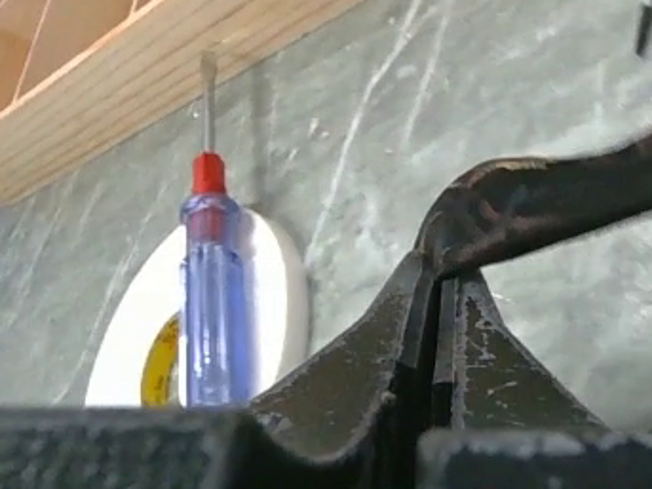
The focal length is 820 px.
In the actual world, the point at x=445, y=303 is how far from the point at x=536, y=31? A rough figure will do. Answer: Roughly 0.15 metres.
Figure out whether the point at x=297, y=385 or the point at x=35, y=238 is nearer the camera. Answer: The point at x=297, y=385.
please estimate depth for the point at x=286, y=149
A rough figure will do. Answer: Roughly 0.32 metres.
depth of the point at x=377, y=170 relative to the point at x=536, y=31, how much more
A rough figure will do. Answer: Roughly 0.04 metres.
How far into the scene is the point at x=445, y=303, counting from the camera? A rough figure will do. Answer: Roughly 0.11 metres.
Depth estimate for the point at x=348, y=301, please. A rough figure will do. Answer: Roughly 0.26 metres.
